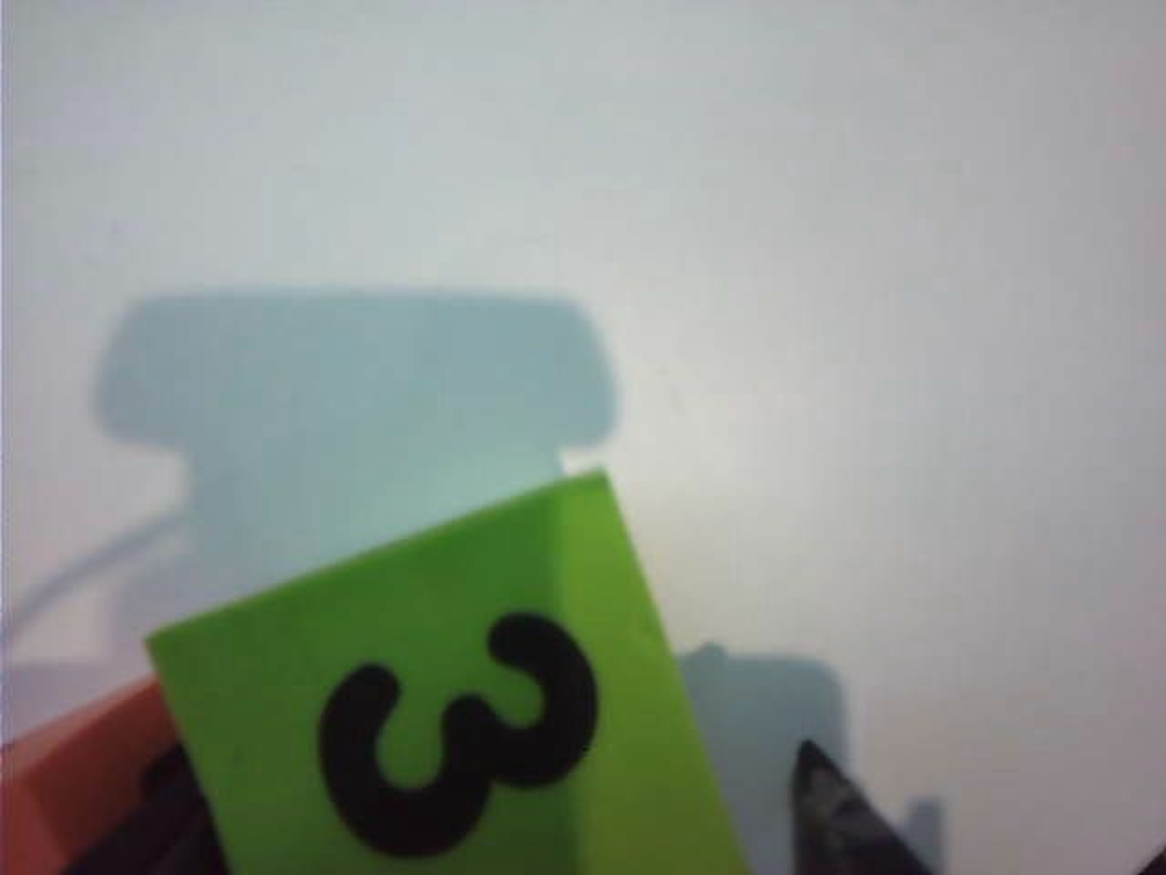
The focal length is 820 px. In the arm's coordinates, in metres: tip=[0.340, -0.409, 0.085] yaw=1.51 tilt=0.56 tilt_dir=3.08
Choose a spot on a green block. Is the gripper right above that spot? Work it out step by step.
Green block: pixel (347, 748)
Going straight down, the gripper lands at: (517, 771)
Offset right in the picture ~ -0.016 m
Offset up in the picture ~ 0.006 m
Picture right, in the arm's axes = (cos(yaw), sin(yaw)) = (cos(1.51), sin(1.51)) = (0.061, 0.998)
Picture up, in the arm's axes = (-sin(yaw), cos(yaw)) = (-0.998, 0.061)
Move = offset right * picture right + offset up * picture up = -0.016 * (0.061, 0.998) + 0.006 * (-0.998, 0.061) = (-0.007, -0.016) m
New position = tip + move = (0.340, -0.409) + (-0.007, -0.016) = (0.333, -0.425) m
Distance to move = sqrt((-0.007)**2 + (-0.016)**2) = 0.017 m
Lined up (within 0.02 m)? 0.017 < 0.02, so yes
